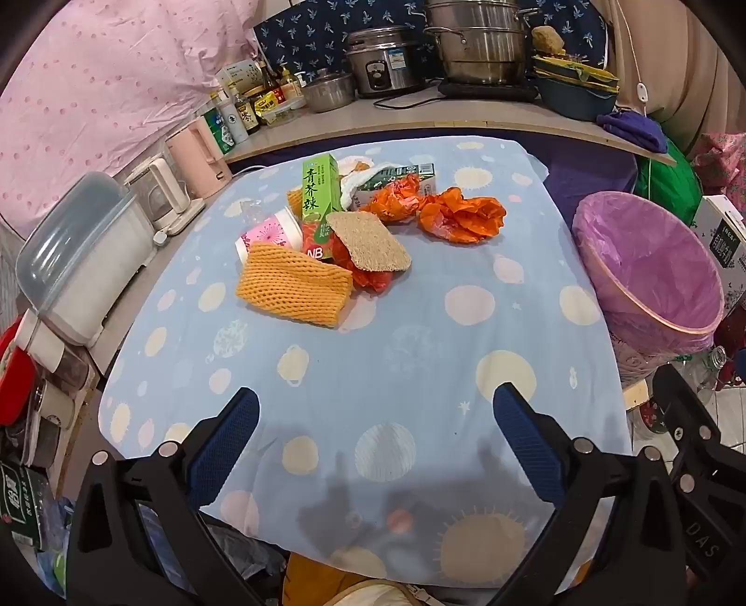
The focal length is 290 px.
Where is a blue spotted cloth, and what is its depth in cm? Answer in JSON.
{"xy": [376, 464], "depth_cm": 19.0}
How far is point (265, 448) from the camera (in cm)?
21.2
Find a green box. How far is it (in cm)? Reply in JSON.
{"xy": [322, 192], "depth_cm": 32.4}
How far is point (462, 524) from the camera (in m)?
0.147
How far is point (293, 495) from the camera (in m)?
0.183
